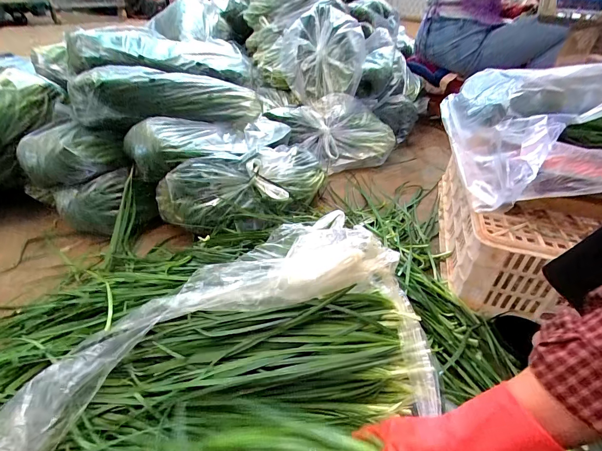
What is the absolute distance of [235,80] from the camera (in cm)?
89.6

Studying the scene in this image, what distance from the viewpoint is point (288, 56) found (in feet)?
3.750

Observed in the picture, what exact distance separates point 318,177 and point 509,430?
2.353 ft

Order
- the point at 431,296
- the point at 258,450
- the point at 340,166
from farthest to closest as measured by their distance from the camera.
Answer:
1. the point at 340,166
2. the point at 431,296
3. the point at 258,450

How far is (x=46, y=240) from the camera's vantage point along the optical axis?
75.4 centimetres

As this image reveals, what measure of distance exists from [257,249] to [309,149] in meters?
0.546

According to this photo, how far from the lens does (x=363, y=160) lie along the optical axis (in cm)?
106.5

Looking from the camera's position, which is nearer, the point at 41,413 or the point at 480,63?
the point at 41,413

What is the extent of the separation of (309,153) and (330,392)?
2.239 feet

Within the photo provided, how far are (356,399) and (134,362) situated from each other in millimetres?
319

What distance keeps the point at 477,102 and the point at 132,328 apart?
697mm

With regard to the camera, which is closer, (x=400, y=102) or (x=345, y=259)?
(x=345, y=259)

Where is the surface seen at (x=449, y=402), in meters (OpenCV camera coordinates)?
(0.218, 0.261, 0.480)

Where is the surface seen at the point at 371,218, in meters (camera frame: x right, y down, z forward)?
(0.182, -0.017, 0.848)

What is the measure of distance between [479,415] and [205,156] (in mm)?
650

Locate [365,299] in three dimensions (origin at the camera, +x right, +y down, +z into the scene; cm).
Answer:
(10.1, 11.6, 51.2)

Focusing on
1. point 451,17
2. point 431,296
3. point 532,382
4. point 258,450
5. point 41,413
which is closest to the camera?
point 532,382

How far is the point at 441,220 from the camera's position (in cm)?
86.2

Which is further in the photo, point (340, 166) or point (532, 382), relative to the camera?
point (340, 166)

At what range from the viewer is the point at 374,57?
46.43 inches

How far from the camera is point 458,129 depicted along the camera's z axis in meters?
0.647

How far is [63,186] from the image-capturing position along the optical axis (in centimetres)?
72.7

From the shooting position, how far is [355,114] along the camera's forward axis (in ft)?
3.607
